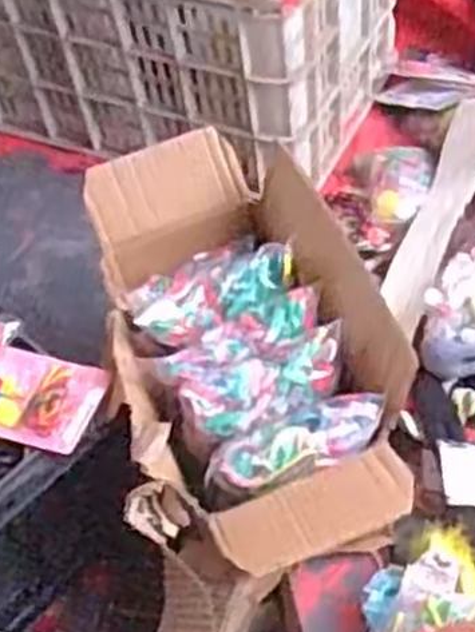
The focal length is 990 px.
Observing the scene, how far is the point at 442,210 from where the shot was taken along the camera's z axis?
1.07m

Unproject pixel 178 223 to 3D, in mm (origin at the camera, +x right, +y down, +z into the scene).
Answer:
(-53, -84, 910)

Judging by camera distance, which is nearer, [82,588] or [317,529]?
[317,529]

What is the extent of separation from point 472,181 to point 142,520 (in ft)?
1.91

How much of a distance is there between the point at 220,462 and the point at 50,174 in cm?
66.2

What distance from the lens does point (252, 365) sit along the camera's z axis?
2.509ft

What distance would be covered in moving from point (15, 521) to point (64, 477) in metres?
0.05

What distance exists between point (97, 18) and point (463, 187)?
0.45 m

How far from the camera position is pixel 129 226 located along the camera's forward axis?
88.7 cm

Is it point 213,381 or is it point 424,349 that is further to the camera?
point 424,349

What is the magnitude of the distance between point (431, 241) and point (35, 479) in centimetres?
49.1

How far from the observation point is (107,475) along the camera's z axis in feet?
2.73

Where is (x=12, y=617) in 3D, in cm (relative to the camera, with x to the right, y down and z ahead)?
(-18.1, 24.6, 84.0)

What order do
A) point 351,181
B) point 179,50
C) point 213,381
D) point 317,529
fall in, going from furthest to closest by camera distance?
point 351,181 → point 179,50 → point 213,381 → point 317,529

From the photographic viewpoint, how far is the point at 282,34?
3.288 ft

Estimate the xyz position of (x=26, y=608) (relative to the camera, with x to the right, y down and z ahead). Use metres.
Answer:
(-0.172, 0.240, 0.846)

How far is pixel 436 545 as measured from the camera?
0.83 m

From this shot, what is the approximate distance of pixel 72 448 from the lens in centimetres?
78.0

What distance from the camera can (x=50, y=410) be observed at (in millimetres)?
788

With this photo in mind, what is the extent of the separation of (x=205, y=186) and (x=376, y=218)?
279mm

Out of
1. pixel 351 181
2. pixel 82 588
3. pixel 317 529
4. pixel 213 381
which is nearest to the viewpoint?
pixel 317 529

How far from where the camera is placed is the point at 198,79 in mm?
1099

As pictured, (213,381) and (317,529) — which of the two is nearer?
(317,529)
